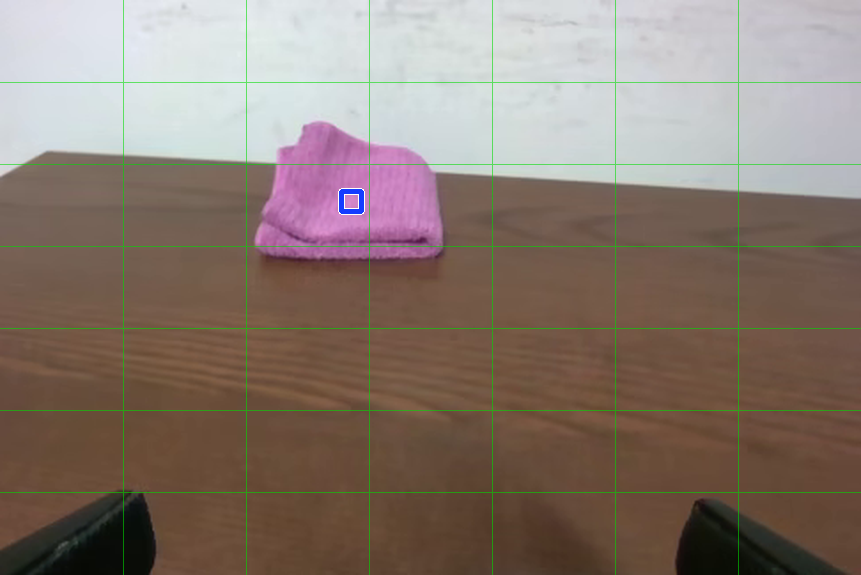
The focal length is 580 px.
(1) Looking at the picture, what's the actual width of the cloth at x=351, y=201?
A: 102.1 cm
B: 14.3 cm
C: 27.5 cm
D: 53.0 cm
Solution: B
